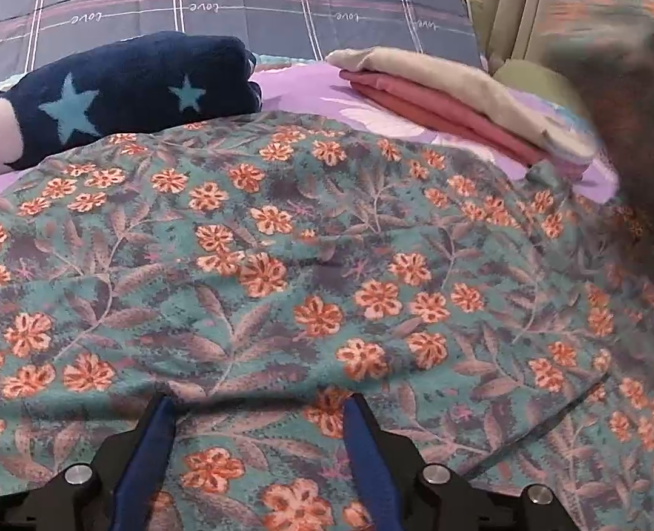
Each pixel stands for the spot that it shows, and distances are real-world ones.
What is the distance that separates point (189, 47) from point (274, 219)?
0.528 ft

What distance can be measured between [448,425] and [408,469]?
0.04 meters

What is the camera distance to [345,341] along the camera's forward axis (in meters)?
0.13

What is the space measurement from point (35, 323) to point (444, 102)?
1.197ft

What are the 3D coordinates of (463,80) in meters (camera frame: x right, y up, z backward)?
(0.132, 0.172, -0.299)

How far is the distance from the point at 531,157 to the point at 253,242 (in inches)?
10.15

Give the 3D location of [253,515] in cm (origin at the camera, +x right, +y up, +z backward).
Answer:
(-1.7, -6.5, -8.0)

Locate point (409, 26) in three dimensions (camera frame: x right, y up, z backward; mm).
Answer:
(254, 654, -857)

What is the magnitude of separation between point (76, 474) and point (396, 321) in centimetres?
12.0

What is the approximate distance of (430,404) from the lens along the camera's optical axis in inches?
4.65

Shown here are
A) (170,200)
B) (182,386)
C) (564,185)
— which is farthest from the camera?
(564,185)

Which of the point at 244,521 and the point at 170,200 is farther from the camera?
the point at 170,200

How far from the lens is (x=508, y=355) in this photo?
0.467 ft

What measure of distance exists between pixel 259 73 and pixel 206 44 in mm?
304

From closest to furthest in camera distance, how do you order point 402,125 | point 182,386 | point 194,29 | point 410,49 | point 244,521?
1. point 244,521
2. point 182,386
3. point 402,125
4. point 194,29
5. point 410,49

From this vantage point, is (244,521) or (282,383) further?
(282,383)

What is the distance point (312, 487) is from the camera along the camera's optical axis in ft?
0.30

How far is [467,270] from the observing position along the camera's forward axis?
0.575 ft

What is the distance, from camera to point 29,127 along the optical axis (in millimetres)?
205

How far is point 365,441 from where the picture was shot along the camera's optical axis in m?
0.09

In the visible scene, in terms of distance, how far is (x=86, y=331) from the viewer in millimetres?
109

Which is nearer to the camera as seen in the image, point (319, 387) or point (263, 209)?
point (319, 387)

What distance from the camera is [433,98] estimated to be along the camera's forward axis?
1.111 ft
